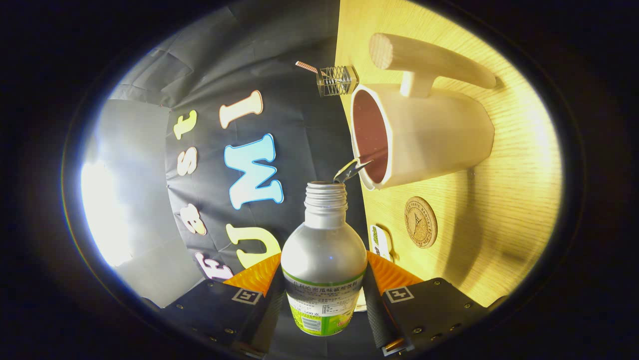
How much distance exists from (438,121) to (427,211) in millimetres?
166

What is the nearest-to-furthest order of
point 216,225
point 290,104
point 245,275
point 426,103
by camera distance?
point 426,103 → point 245,275 → point 290,104 → point 216,225

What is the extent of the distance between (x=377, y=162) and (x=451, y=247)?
15.4 centimetres

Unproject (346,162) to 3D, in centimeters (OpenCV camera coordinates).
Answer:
(9.1, -11.2, 66.3)

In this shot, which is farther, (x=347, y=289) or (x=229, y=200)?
(x=229, y=200)

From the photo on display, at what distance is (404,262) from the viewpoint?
27.1cm

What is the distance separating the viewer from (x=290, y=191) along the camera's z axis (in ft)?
2.267

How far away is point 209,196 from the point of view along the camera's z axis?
0.735 meters

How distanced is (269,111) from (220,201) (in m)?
0.568

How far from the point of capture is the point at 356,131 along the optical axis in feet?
0.413

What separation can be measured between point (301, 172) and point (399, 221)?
1.580 ft

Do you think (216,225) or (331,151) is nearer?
(331,151)

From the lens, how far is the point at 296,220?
702mm

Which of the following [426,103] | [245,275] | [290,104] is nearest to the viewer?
[426,103]

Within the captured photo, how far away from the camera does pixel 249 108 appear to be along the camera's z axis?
2.199ft

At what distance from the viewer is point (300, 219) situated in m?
0.700

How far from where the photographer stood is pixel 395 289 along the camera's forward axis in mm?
67

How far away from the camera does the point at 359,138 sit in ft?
0.417

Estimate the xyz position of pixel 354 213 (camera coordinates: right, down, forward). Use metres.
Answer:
(0.129, 0.131, 0.684)

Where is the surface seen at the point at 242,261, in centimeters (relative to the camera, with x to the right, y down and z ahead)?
(-46.4, 48.7, 75.7)

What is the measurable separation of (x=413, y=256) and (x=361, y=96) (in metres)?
0.291

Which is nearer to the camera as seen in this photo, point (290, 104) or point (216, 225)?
point (290, 104)

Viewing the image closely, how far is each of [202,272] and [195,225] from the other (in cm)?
53.1
